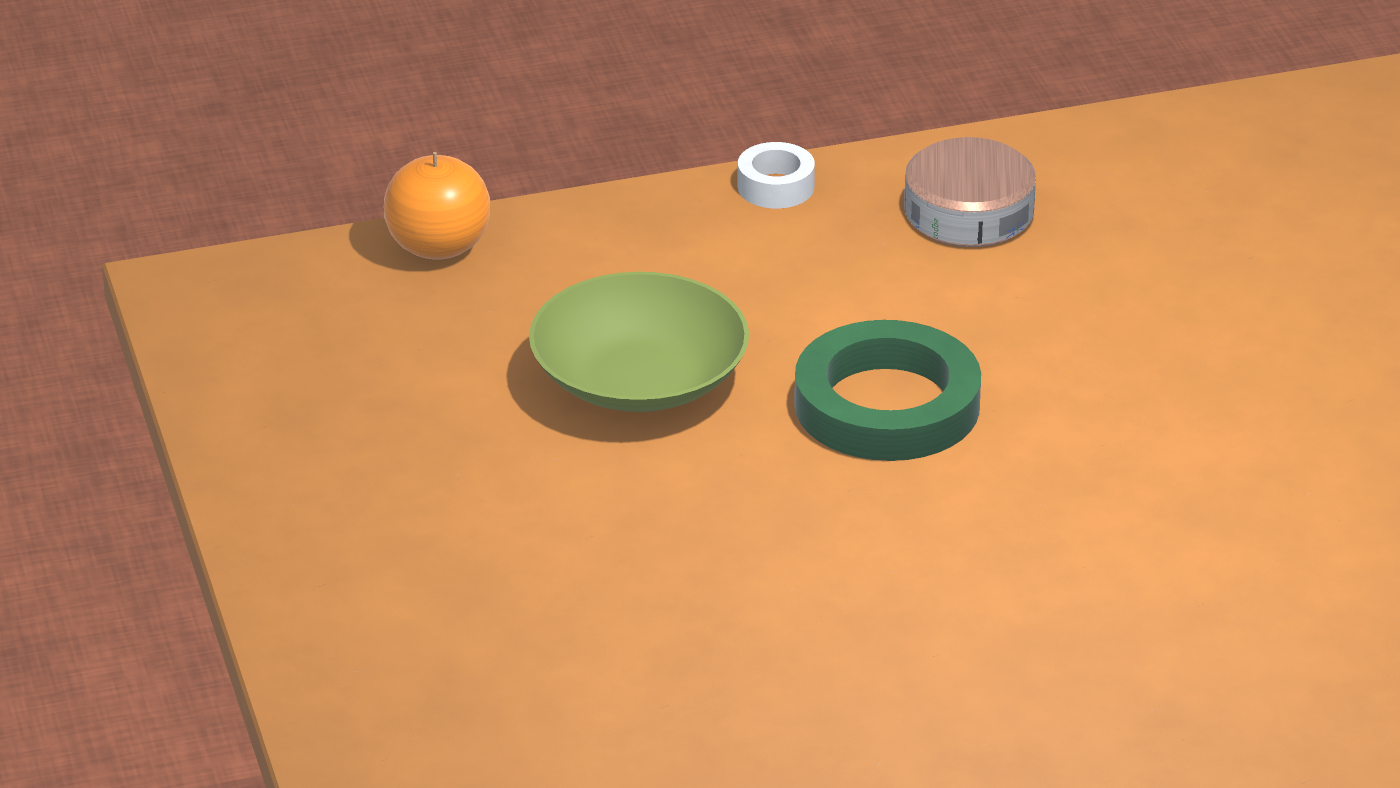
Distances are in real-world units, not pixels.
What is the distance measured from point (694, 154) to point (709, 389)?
1748mm

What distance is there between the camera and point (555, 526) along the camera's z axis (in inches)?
109.41

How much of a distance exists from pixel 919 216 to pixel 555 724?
539 millimetres

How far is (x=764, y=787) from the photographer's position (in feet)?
8.491

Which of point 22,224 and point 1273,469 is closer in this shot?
point 1273,469

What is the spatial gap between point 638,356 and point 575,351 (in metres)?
0.040

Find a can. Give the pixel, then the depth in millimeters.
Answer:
(969,192), 3005 millimeters

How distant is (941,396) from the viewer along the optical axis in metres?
2.844

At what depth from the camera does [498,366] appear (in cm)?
291.0

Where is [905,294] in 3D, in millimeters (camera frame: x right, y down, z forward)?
(132, -64, 2973)

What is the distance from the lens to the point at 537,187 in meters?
4.533

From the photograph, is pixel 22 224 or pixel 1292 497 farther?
pixel 22 224

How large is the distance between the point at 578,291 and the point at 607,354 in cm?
4.5

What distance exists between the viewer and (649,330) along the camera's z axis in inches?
115.36

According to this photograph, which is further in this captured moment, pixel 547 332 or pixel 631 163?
pixel 631 163

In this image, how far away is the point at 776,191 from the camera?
304.5 cm

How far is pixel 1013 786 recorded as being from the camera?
101.92 inches

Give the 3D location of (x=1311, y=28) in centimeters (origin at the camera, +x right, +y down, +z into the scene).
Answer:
(62.8, -37.5, 476.9)
